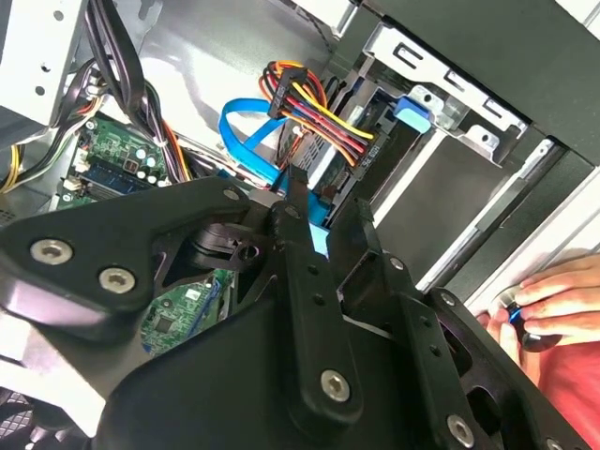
How far away from the viewer does pixel column 356, row 201 sit? No need to be exact. Answer in a sentence.
Answer:
It's about 15 centimetres away.
How far away from the viewer does pixel column 196, row 240 sit? No need to be exact. Answer in a sentence.
Answer:
It's about 11 centimetres away.
How far away from the viewer does pixel column 146, row 329 sit? No need to be exact. Answer in a sentence.
Answer:
It's about 40 centimetres away.
How far away from the viewer does pixel column 505, row 69 sit? No need to be exact. Answer in a sentence.
Answer:
It's about 15 centimetres away.
